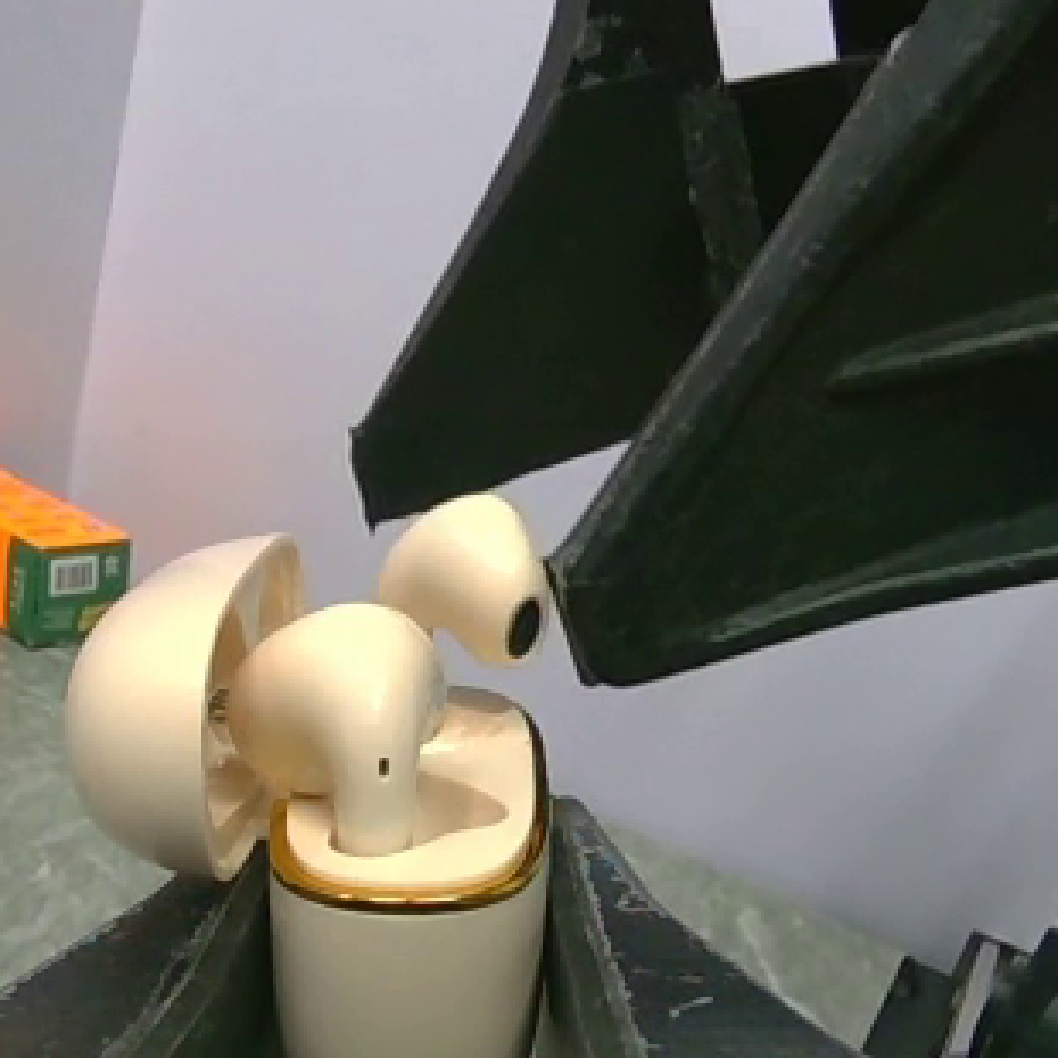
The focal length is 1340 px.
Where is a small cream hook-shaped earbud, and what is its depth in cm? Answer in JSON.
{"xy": [462, 571], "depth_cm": 13.5}
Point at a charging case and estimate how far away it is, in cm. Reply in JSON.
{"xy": [407, 953], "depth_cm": 9.8}
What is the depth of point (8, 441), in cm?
95.8
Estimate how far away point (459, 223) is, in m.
0.829
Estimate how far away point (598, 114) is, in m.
0.205
